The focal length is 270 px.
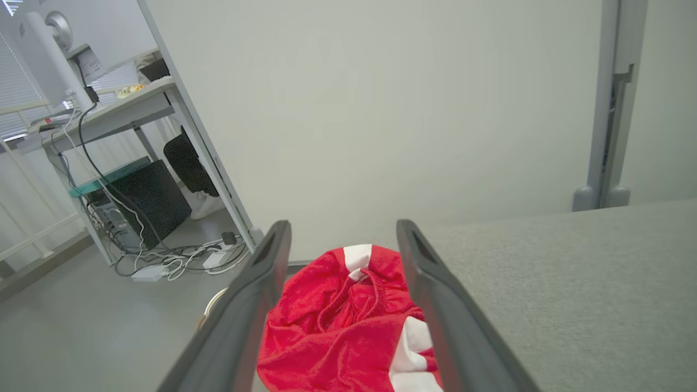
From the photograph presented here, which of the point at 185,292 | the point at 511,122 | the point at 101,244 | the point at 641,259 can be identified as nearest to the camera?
the point at 641,259

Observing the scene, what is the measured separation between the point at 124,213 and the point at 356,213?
1.60 m

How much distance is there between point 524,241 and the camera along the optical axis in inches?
13.53

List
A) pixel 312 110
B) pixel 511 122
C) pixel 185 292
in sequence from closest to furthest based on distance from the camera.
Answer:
pixel 511 122
pixel 312 110
pixel 185 292

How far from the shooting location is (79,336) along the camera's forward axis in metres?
1.11

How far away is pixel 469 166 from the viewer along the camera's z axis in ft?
2.20

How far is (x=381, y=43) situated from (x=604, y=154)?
565mm

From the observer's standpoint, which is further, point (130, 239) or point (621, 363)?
point (130, 239)

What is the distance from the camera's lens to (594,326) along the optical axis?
220mm

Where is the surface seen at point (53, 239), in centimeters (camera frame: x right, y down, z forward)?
(-205.3, 21.3, 174.2)

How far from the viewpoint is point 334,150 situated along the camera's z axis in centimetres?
73.5

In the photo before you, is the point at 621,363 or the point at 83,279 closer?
the point at 621,363

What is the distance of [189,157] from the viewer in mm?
2014

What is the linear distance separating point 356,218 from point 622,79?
0.68 metres

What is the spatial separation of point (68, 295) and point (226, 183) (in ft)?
4.78

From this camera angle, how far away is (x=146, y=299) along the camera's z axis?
4.047 feet

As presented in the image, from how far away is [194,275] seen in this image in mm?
1296

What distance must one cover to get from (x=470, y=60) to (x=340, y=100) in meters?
0.30

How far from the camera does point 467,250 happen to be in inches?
14.24

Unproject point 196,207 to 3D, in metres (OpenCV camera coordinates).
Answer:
(-1.254, -0.008, 2.175)

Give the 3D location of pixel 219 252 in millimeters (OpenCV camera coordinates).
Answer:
(-662, 228, 1360)

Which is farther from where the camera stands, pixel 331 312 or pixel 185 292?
pixel 185 292

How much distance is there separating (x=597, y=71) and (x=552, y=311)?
55.2cm
